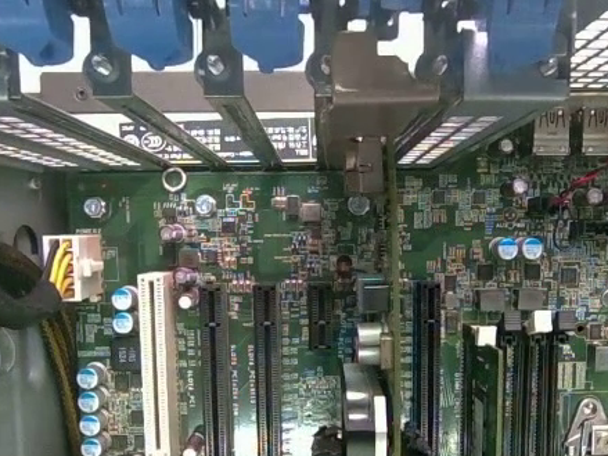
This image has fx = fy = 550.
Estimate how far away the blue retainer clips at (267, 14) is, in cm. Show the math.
True span ≈ 1.1 cm
Edges: (229, 17), (298, 13)
Apparent span = sqrt((298 - 229)^2 + (17 - 13)^2) = 69 px
Distance from the camera = focal length * true span / apparent span = 550 * 1.1 / 69 = 8.8 cm
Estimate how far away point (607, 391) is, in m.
0.218
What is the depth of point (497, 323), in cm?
21.1
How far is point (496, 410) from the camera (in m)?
0.188
